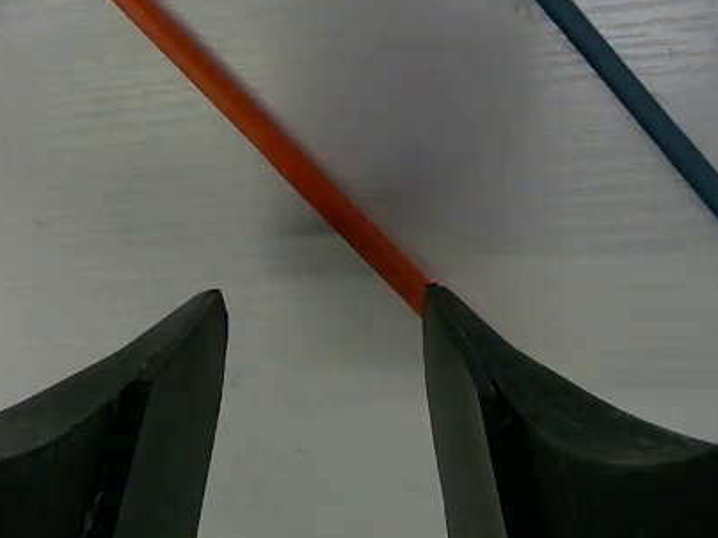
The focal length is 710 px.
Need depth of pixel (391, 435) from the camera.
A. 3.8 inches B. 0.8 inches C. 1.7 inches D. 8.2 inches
D
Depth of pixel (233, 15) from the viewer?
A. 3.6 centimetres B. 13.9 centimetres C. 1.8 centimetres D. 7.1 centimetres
B
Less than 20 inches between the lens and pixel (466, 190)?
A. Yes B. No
A
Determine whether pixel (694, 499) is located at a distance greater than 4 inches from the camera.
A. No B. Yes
A
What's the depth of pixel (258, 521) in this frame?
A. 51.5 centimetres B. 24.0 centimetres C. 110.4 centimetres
B
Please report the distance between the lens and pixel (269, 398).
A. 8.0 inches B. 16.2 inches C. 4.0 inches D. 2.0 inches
A
